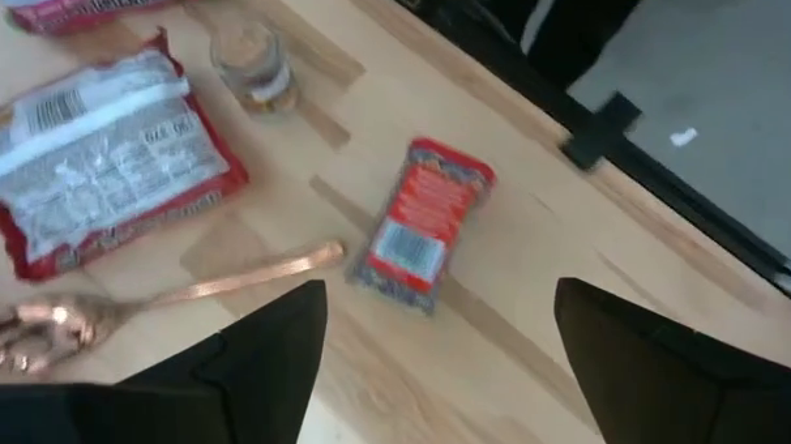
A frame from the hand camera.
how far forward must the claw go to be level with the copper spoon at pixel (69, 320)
11 cm

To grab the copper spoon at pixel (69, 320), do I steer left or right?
left

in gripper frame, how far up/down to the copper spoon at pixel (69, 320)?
down 8 cm

